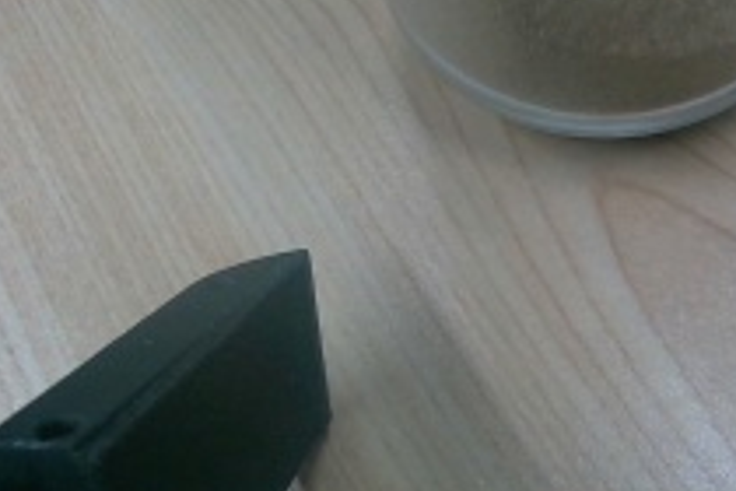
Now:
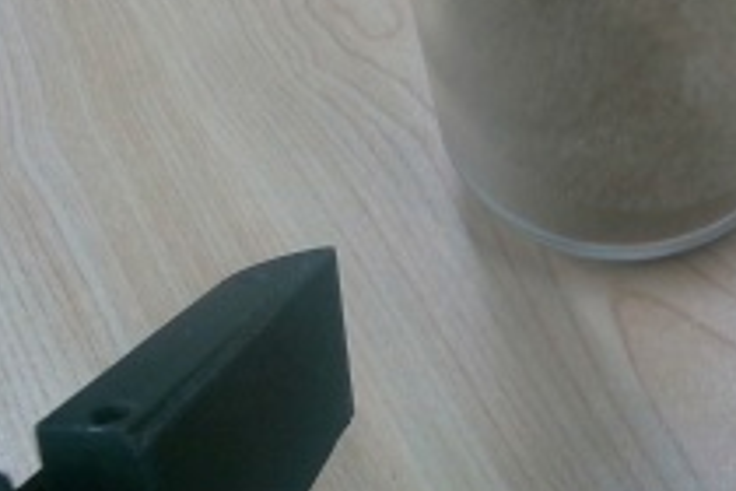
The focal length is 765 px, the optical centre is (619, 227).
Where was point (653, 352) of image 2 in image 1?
[647, 252]
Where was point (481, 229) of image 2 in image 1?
[434, 110]
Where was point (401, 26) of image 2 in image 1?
out of view
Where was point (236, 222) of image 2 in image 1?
[129, 103]
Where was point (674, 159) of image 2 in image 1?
out of view
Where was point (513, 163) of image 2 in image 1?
out of view
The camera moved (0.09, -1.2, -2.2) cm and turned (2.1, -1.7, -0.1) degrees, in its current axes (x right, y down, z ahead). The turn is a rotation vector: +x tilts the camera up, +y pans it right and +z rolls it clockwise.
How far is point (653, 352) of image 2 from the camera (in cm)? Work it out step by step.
Match in image 1: (647, 252)
Lens distortion: small
Corrected for the turn = (647, 252) rotated by (-2.1, 1.7, 0.1) degrees = (670, 280)
Disparity in y = 280 − 352 = -72 px
Pixels from centre = 280 − 227 = 53 px
Depth = (focal length × move down − pixels from centre × move ahead) ÷ disparity = (765 × (-1.2) − 53 × (-2.2)) ÷ (-72) = (-918 − (-116.6)) ÷ (-72) = -801.4 ÷ (-72) = 11.1 cm
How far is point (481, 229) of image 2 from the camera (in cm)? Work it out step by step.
Match in image 1: (434, 110)
Lens distortion: small
Corrected for the turn = (434, 110) rotated by (-2.1, 1.7, 0.1) degrees = (459, 139)
Disparity in y = 139 − 229 = -90 px
Pixels from centre = 139 − 227 = -88 px
Depth = (focal length × move down − pixels from centre × move ahead) ÷ disparity = (765 × (-1.2) − (-88) × (-2.2)) ÷ (-90) = (-918 − 193.6) ÷ (-90) = -1111.6 ÷ (-90) = 12.4 cm
